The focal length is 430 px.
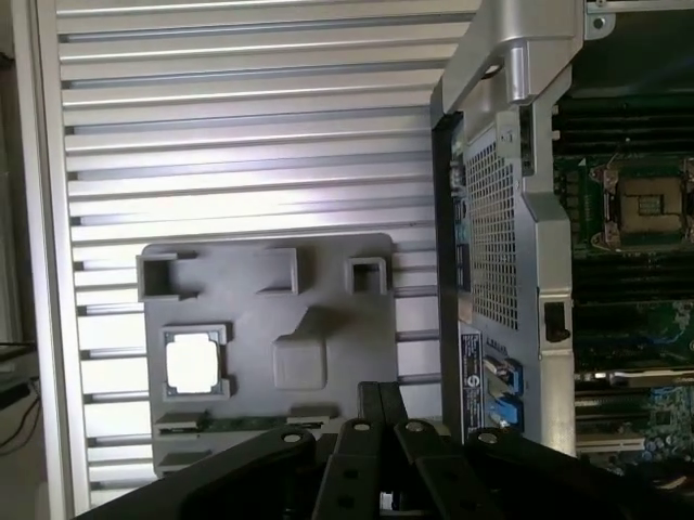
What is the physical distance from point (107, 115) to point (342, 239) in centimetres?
23.0

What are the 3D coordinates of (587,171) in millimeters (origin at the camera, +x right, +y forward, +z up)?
(202, 355, 78)

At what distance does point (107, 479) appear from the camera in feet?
1.222

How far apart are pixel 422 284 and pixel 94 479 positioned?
336 mm

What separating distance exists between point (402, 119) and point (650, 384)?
272 mm

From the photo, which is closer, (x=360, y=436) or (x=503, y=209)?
(x=360, y=436)

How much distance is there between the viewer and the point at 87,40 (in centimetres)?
36.5

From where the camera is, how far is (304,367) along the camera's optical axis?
0.742 feet

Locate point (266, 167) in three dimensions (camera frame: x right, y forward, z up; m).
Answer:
(-0.069, 0.367, 0.084)

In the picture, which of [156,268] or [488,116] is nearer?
[488,116]

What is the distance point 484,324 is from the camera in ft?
0.931

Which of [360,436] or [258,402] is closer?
[360,436]

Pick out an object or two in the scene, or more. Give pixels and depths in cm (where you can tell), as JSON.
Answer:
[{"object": "fixture plate", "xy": [255, 427]}, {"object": "cpu", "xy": [194, 362], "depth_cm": 34.9}]

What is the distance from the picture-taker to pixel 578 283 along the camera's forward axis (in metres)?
0.355

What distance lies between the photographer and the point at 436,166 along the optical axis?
350mm

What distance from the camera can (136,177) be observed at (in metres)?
0.367

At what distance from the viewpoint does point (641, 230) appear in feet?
1.160

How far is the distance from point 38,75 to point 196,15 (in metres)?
0.149
